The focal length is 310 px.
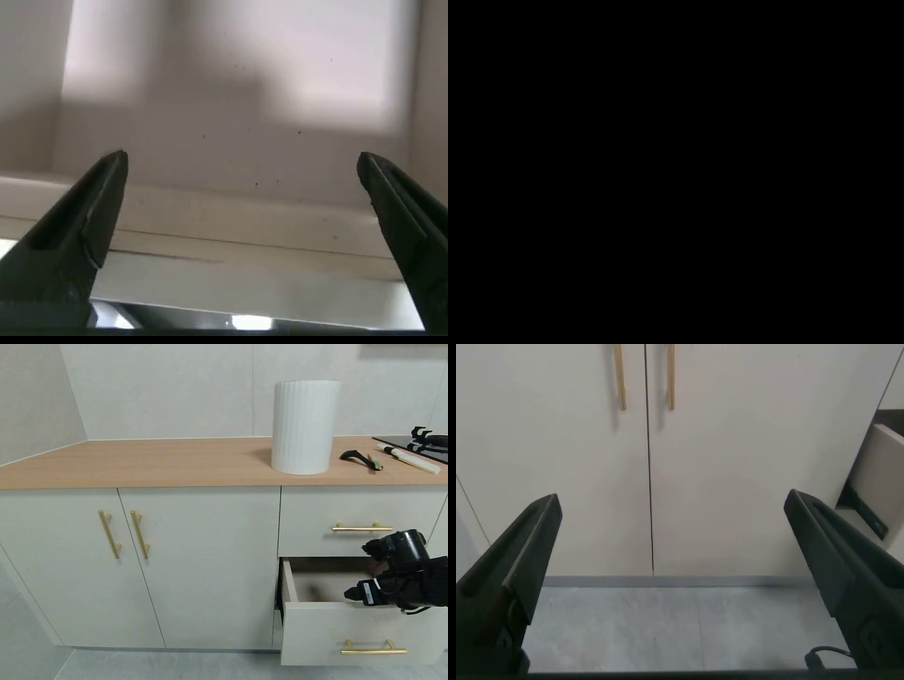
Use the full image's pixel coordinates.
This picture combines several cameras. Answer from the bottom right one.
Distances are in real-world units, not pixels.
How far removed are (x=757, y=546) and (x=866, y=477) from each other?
0.870ft

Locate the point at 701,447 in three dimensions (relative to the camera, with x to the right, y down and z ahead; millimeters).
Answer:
(40, -122, 583)

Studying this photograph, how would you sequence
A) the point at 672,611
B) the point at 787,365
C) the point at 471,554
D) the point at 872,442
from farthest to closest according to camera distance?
the point at 672,611 > the point at 471,554 > the point at 872,442 > the point at 787,365

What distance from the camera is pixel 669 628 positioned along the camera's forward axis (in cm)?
79.4

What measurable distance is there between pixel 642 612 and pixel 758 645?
310mm

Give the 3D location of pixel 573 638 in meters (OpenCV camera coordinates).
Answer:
(-0.275, 0.326, 0.754)

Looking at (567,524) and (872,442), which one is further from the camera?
(567,524)

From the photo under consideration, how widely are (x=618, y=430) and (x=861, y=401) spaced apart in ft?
1.39

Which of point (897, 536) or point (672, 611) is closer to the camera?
point (897, 536)

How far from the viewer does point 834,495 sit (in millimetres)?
670

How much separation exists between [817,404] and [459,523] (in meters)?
0.77

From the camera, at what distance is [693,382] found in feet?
1.67

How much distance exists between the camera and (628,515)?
671mm

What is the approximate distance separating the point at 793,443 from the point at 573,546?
530 mm

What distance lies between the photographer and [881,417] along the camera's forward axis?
0.59m

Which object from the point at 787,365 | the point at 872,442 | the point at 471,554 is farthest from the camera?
the point at 471,554

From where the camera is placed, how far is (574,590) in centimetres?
86.3

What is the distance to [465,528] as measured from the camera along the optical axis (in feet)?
2.16

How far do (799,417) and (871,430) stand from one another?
0.494 ft

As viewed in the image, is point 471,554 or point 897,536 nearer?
point 897,536

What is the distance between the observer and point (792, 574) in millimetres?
819

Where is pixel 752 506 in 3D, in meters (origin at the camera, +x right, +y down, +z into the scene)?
(0.154, -0.011, 0.676)

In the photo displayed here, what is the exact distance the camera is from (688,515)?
68.3 centimetres
